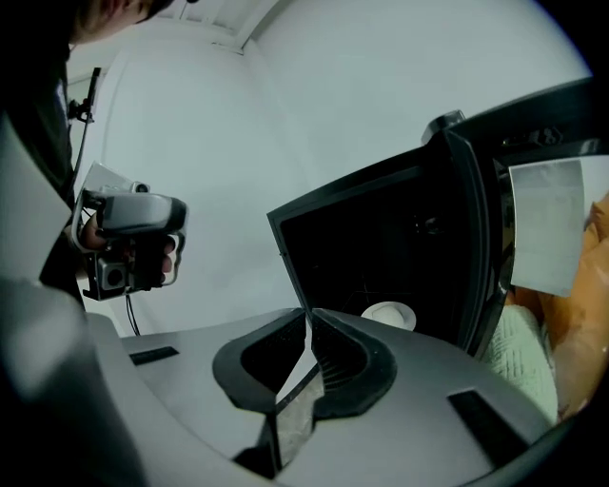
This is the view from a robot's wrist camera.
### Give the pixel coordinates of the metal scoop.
not in the image

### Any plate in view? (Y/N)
Y

